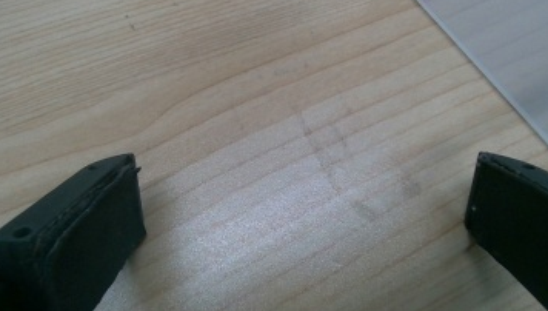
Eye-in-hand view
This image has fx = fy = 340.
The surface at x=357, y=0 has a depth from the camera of 13 centimeters.
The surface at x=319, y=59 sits 12 centimeters from the camera.
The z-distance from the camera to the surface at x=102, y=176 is 7 centimeters.
